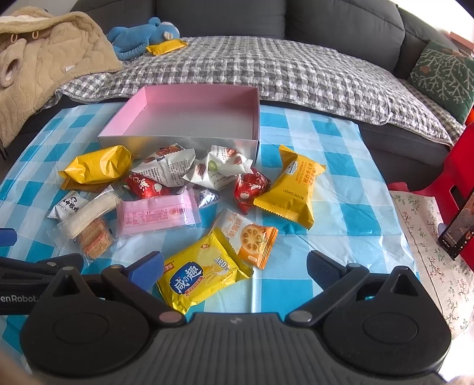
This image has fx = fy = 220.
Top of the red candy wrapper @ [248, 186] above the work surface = 32 millimetres
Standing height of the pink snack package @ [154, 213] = 36 millimetres
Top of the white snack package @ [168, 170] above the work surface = 58 millimetres
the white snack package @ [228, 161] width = 46 millimetres
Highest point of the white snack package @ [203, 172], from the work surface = 52 millimetres
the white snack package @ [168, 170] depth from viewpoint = 249 millimetres
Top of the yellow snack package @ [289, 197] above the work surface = 44 millimetres
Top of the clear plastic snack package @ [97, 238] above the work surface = 19 millimetres
